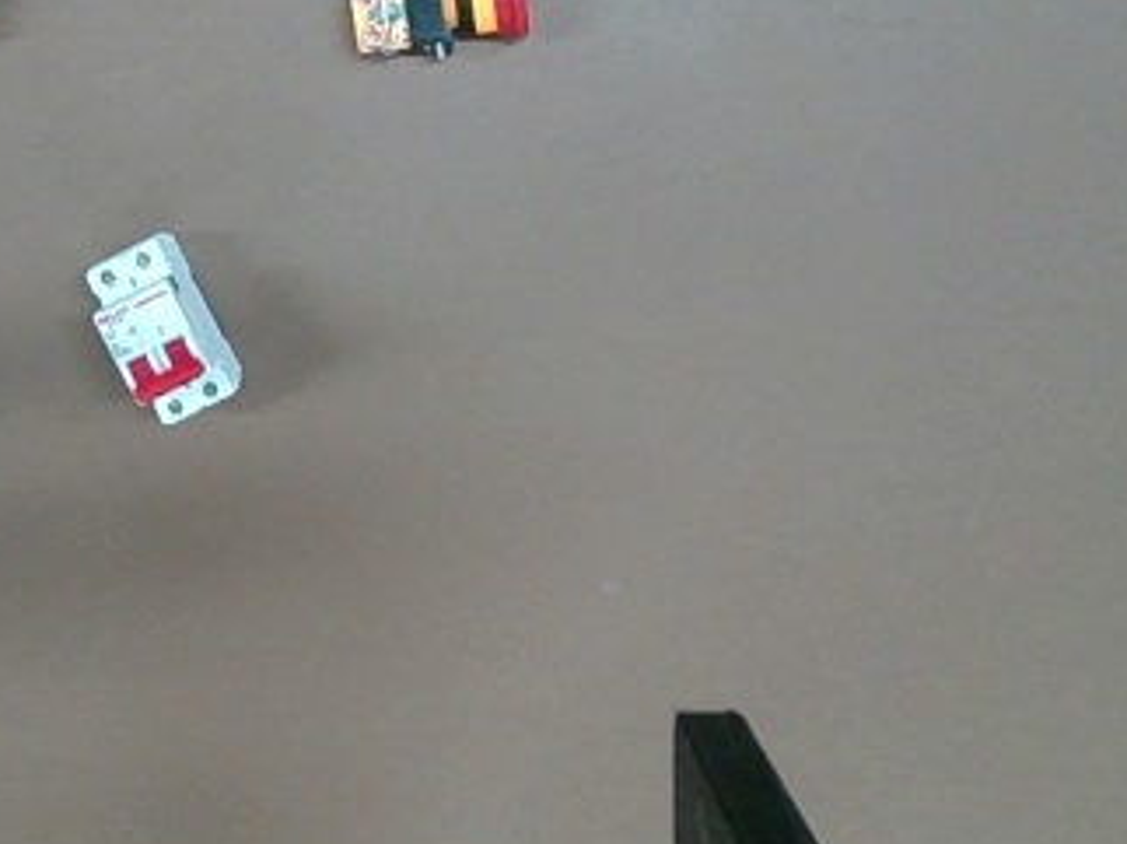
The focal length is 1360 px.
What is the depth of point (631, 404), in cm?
63.6
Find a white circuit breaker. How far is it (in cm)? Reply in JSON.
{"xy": [166, 344], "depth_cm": 57.0}
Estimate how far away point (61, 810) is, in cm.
66.6
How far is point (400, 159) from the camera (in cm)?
62.5
